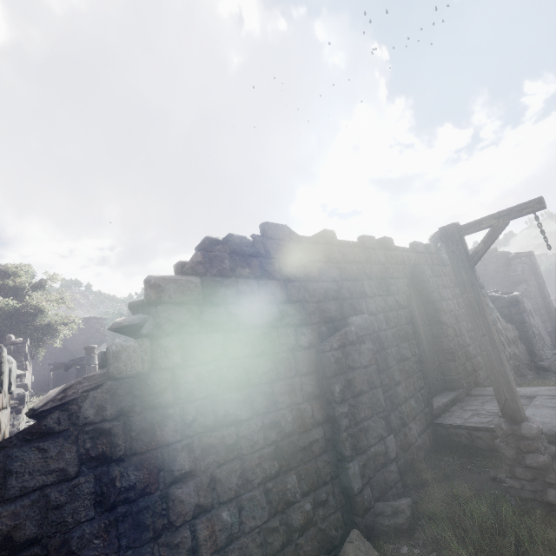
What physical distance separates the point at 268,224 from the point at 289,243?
574 millimetres

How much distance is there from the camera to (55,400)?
2775 millimetres

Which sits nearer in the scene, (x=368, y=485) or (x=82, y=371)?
(x=368, y=485)

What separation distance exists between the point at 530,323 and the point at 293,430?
1616cm

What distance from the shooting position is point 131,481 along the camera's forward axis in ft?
9.50

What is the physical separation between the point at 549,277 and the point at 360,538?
95.3 metres

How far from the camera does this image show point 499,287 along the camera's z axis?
22.4m

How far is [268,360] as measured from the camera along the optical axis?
4.37 meters

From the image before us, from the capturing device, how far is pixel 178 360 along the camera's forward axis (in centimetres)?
353

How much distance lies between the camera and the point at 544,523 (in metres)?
3.95

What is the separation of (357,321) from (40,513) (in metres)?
4.92

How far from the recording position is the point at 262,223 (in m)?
5.26

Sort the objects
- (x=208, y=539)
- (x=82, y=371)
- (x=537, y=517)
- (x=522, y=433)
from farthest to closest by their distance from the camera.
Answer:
1. (x=82, y=371)
2. (x=522, y=433)
3. (x=537, y=517)
4. (x=208, y=539)

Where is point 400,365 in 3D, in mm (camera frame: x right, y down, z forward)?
(2943, 2105, 6703)

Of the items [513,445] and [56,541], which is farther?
[513,445]

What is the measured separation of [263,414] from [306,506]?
1478 mm

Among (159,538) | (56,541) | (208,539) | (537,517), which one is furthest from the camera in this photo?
(537,517)

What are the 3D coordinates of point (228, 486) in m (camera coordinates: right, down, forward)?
(-0.62, 2.60, 3.46)

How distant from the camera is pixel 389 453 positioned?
202 inches

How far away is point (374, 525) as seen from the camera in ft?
14.5

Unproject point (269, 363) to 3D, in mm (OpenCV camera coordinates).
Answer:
(-129, 1342, 4359)

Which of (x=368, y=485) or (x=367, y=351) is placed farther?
(x=367, y=351)

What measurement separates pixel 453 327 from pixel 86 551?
33.5ft
